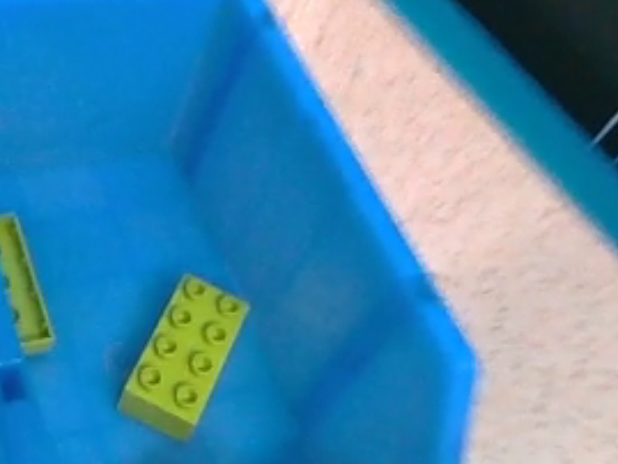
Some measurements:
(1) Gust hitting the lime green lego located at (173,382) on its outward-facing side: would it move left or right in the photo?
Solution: Right.
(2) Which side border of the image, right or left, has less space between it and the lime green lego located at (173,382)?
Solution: Left.
